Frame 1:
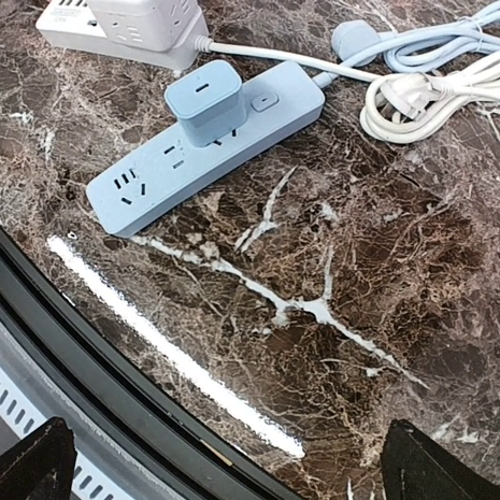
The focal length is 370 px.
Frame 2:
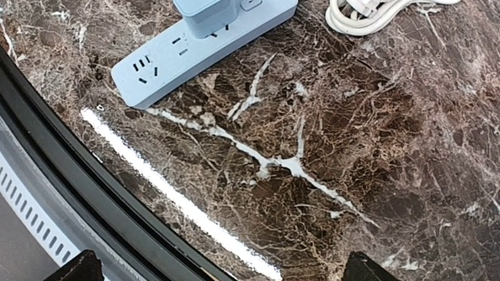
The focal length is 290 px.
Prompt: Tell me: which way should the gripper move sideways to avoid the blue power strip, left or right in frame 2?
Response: Right.

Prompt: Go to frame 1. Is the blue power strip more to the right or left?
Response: Left.

